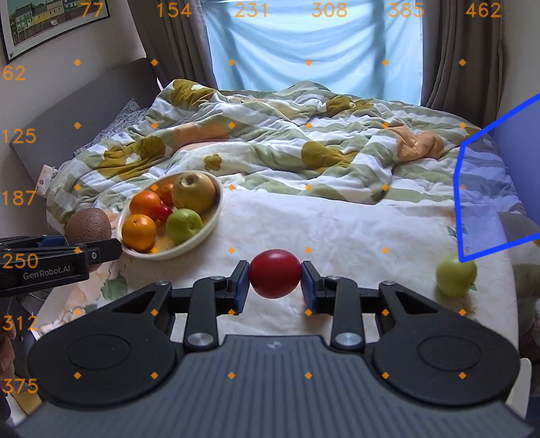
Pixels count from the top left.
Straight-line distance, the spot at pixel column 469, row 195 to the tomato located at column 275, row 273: 72.7 cm.
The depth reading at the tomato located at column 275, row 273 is 13.0 cm.
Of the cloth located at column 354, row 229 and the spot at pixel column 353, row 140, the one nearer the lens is the cloth located at column 354, row 229.
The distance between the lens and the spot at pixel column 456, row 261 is 22.6 cm.
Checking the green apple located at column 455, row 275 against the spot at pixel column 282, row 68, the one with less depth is the green apple located at column 455, row 275.
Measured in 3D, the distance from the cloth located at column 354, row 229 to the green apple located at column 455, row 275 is 15.6 cm.
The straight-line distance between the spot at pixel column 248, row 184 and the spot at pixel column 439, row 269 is 59.3 cm.
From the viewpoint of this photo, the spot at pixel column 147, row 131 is 104.1 cm away.
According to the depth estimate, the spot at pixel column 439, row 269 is 24.3 cm from the camera.
